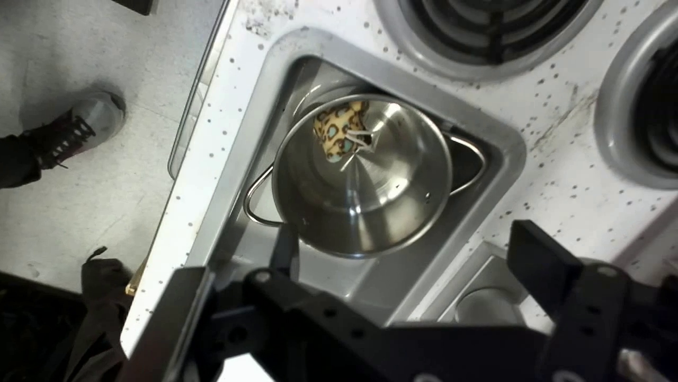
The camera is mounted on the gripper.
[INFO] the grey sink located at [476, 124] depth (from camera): 24.5 cm
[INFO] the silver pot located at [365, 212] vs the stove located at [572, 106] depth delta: 6.3 cm
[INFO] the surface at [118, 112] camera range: 77.3 cm
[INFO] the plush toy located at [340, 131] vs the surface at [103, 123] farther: The surface at [103, 123]
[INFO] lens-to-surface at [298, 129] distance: 24.1 cm
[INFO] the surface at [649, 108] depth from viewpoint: 23.3 cm
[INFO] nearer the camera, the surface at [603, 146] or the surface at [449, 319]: The surface at [603, 146]
